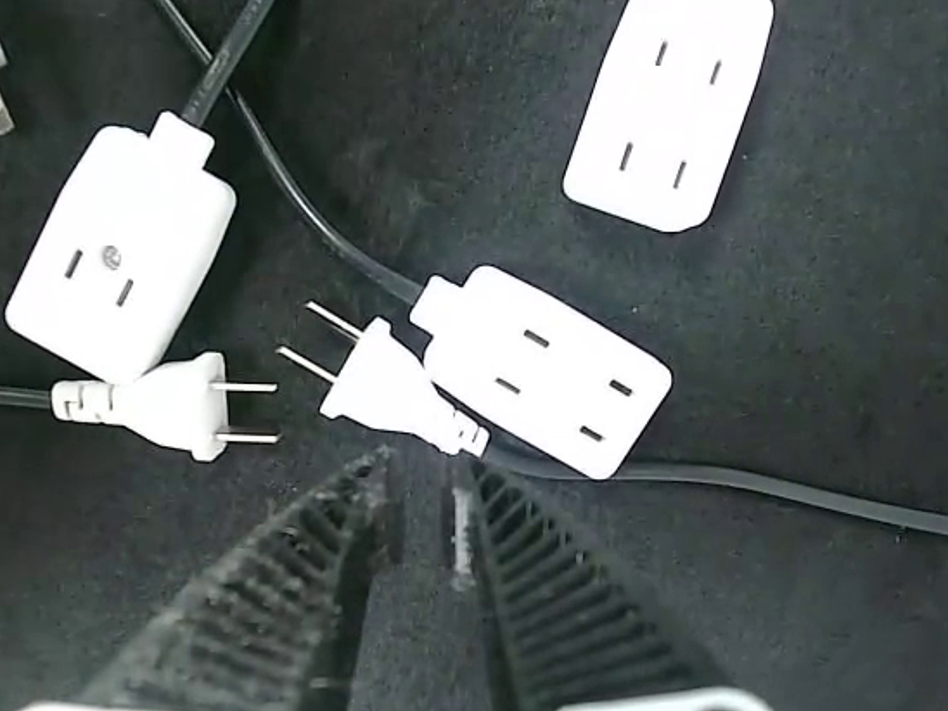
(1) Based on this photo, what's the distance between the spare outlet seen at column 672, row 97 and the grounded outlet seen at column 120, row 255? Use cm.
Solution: 12 cm
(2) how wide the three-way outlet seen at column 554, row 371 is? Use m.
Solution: 0.03 m
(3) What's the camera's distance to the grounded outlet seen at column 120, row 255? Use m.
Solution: 0.16 m
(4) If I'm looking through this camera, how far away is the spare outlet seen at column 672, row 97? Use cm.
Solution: 16 cm
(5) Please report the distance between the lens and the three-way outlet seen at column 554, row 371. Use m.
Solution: 0.17 m
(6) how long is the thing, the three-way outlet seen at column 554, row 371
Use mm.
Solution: 56 mm
